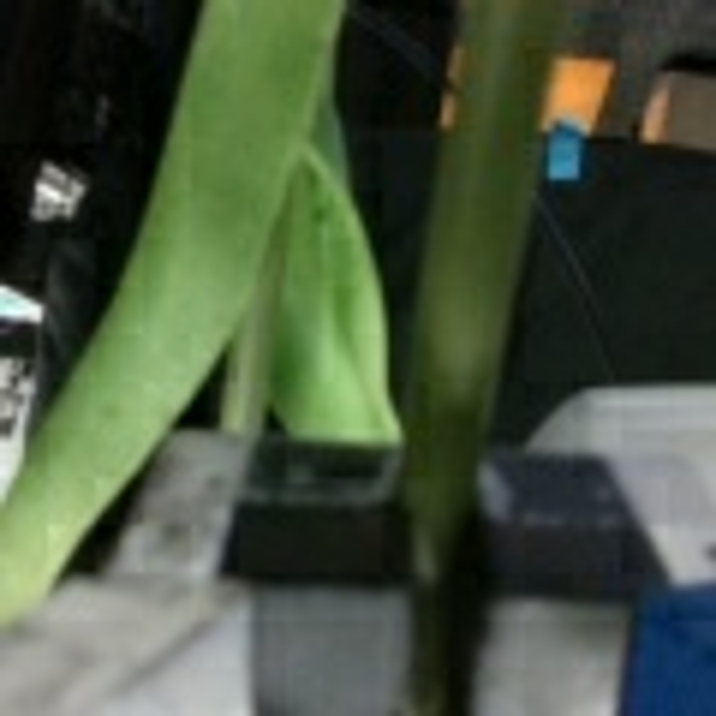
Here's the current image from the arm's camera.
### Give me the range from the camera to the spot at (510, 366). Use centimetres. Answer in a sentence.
Looking through the camera, the spot at (510, 366) is about 111.7cm away.

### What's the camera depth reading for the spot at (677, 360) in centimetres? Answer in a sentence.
Relative to the camera, the spot at (677, 360) sits at a depth of 106.7cm.

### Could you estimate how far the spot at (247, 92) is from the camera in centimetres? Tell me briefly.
The depth of the spot at (247, 92) is 7.7cm.

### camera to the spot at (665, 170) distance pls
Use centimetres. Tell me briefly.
The depth of the spot at (665, 170) is 108.5cm.

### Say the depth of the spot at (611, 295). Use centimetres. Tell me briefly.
The spot at (611, 295) appears at a camera distance of 107.8cm.

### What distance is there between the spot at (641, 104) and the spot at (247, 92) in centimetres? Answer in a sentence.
The direct distance between the spot at (641, 104) and the spot at (247, 92) works out to 233.9cm.

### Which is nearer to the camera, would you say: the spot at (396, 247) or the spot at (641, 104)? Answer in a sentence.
Comparing the spot at (396, 247) and the spot at (641, 104), the smaller distance from the camera belongs to the spot at (396, 247).

